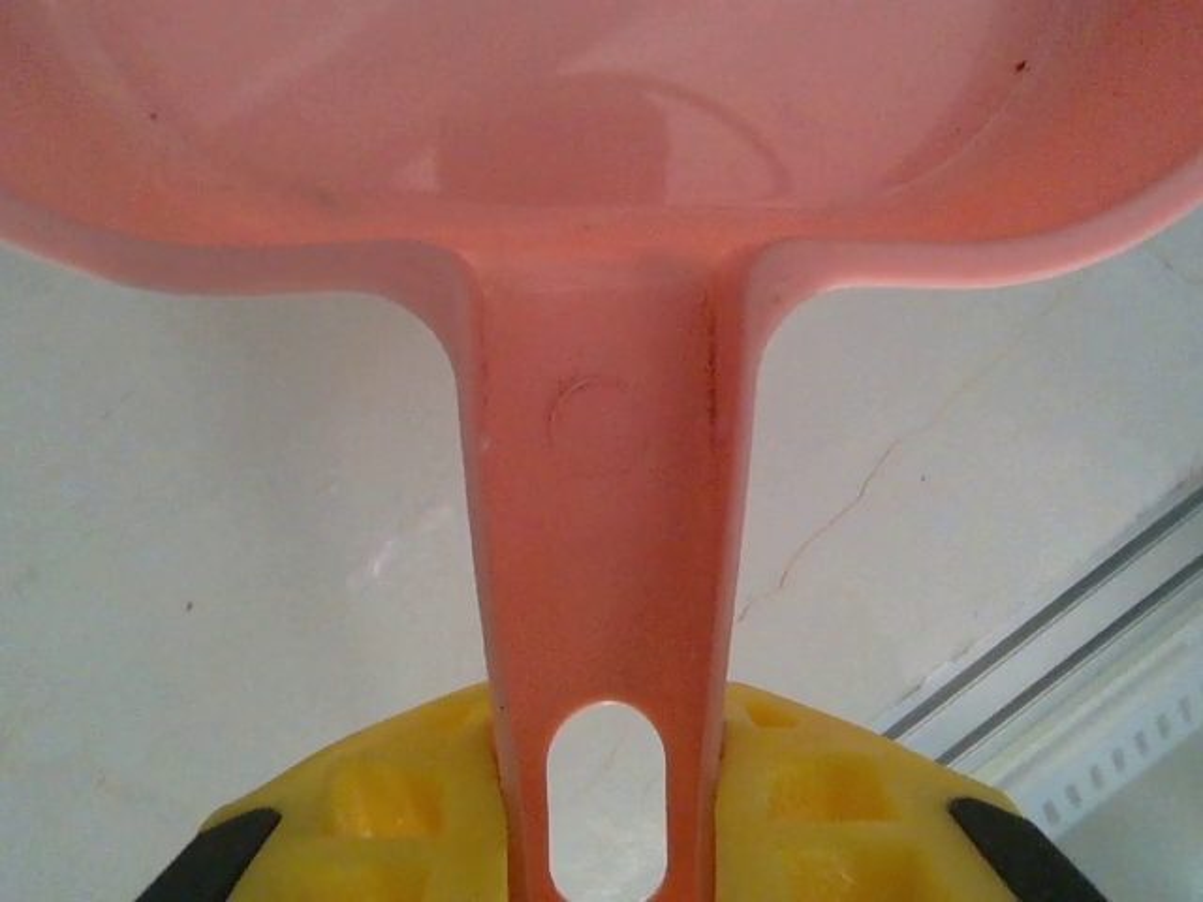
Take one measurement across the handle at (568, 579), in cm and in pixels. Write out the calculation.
True size ≈ 2.4 cm
Edges: (478, 579), (734, 579)
Apparent size = 734 - 478 = 256 px
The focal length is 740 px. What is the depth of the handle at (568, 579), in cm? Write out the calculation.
Distance = focal length * true size / apparent size = 740 * 2.4 / 256 = 6.9 cm
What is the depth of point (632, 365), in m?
0.067
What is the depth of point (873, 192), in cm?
9.5
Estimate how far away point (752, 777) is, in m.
0.068
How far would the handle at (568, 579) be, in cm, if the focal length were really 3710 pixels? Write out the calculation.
Distance = focal length * true size / apparent size = 3710 * 2.4 / 256 = 34.8 cm
